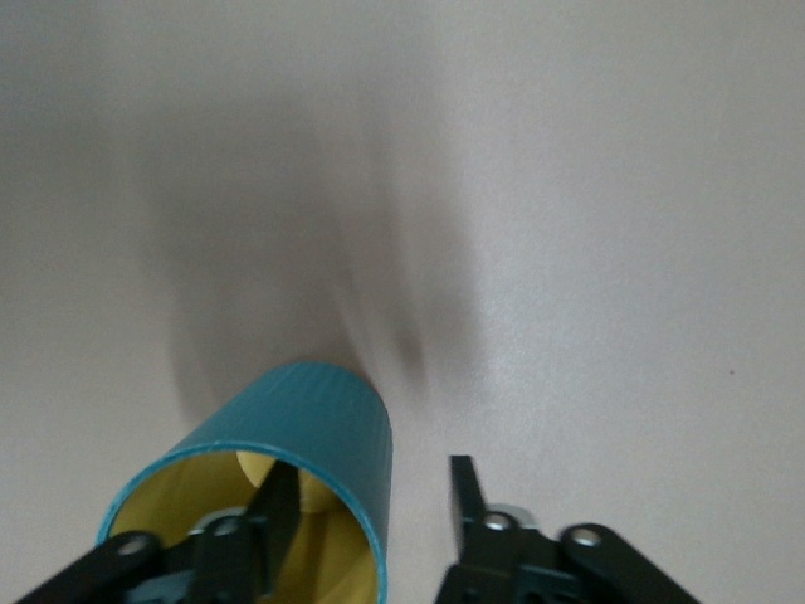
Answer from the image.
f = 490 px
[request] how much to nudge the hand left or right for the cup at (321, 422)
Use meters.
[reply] 0.016 m left, roughly.
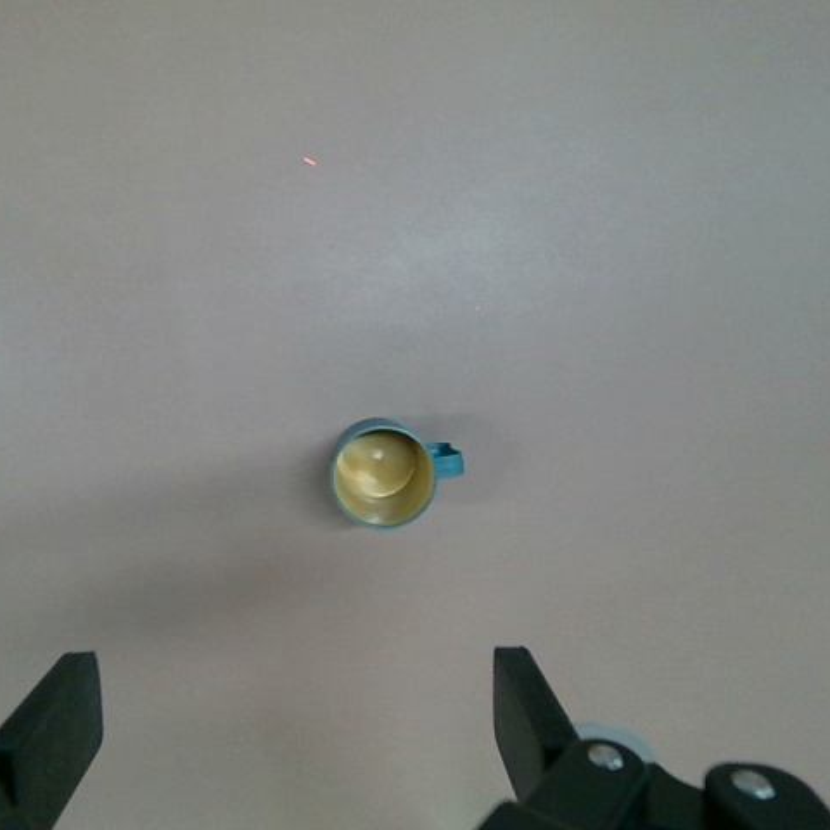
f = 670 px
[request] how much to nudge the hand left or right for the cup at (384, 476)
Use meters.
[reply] 0.053 m right, roughly.
